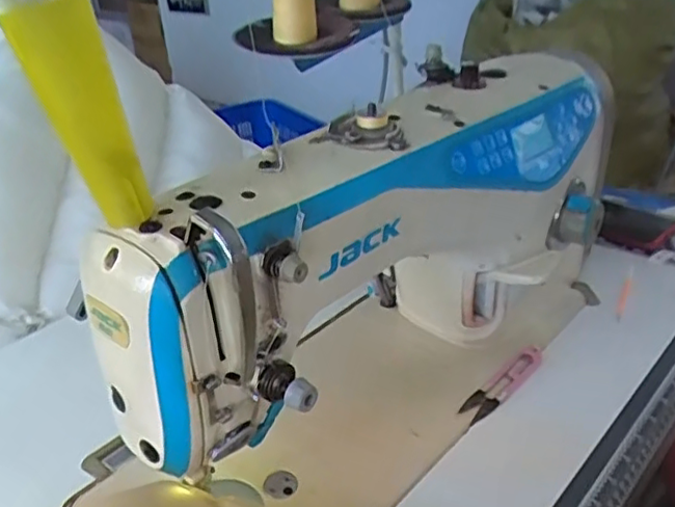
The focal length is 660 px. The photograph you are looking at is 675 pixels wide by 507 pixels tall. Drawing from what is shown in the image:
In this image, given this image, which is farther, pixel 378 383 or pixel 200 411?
pixel 378 383

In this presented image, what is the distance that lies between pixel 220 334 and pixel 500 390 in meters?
0.278

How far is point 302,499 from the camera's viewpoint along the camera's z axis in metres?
0.461

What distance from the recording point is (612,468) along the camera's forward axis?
470 millimetres

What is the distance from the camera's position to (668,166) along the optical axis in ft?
6.763

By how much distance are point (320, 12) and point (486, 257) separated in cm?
36.8

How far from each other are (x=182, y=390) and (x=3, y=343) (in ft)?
1.304

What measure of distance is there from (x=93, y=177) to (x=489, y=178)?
26.2cm

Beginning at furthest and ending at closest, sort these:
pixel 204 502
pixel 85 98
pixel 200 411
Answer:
pixel 204 502 → pixel 200 411 → pixel 85 98

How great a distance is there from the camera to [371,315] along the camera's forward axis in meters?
0.652

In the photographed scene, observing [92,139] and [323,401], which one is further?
[323,401]

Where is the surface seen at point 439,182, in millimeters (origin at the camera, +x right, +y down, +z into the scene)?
(68, -47, 437)

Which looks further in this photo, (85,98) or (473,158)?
(473,158)

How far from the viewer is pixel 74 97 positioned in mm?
309

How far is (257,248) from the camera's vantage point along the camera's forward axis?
0.353 metres

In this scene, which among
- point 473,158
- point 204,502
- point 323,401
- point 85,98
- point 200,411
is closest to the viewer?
point 85,98

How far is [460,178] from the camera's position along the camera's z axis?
0.452m

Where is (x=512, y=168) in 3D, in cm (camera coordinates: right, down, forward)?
(12.8, -6.2, 48.0)

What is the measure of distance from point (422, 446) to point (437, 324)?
0.138 m

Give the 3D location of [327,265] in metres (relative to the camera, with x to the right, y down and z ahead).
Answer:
(-0.006, 0.007, 0.396)

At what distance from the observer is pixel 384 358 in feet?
1.901

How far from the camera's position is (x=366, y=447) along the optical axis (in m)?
0.495

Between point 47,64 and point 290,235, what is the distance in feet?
0.474
